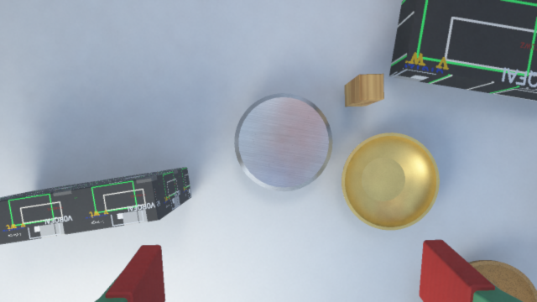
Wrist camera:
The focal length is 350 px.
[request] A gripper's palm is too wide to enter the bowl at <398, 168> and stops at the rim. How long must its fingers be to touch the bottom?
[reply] 2 cm
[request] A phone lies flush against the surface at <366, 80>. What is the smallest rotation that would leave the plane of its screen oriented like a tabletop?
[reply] 0°
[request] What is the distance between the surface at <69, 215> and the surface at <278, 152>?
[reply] 16 cm
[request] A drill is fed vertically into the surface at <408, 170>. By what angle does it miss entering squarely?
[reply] 26°
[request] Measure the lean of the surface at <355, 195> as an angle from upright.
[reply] 55°
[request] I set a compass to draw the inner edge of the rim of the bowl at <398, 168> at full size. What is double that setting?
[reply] 8 cm
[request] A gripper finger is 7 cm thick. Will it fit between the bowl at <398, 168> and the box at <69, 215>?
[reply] yes
